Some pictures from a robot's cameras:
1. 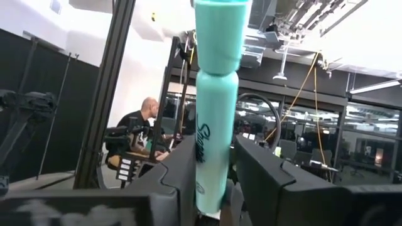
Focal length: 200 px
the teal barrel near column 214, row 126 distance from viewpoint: 0.09 meters
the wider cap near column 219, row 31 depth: 0.07 meters
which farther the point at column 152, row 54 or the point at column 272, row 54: the point at column 272, row 54
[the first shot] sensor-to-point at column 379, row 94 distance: 4.34 meters
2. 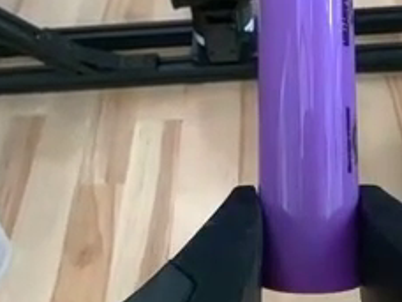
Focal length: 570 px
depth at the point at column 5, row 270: 0.47 meters
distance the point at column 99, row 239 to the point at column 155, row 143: 0.10 meters
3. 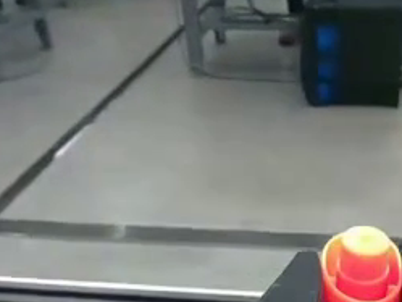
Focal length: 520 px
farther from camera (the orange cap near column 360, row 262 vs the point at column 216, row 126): the point at column 216, row 126
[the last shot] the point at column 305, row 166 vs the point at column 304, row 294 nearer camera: the point at column 304, row 294
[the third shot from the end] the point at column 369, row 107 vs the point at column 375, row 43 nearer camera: the point at column 375, row 43
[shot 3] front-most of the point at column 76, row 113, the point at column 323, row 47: the point at column 323, row 47
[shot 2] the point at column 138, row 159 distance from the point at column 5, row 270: 0.14 meters
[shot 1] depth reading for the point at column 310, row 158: 3.97 meters
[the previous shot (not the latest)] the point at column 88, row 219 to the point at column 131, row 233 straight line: 0.04 meters
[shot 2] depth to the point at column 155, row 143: 0.52 meters
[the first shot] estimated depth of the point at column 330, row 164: 4.08 meters
